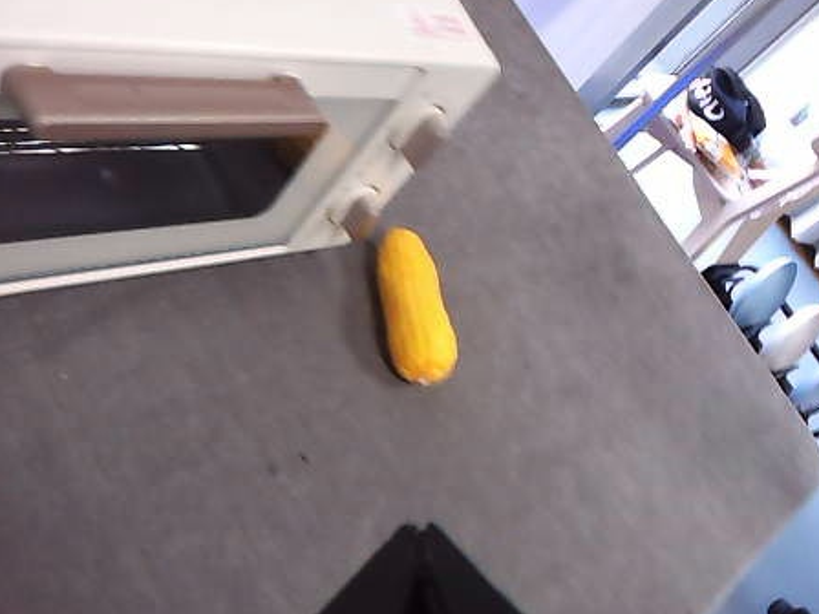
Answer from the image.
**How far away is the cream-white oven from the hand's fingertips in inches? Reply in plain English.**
10.0 inches away.

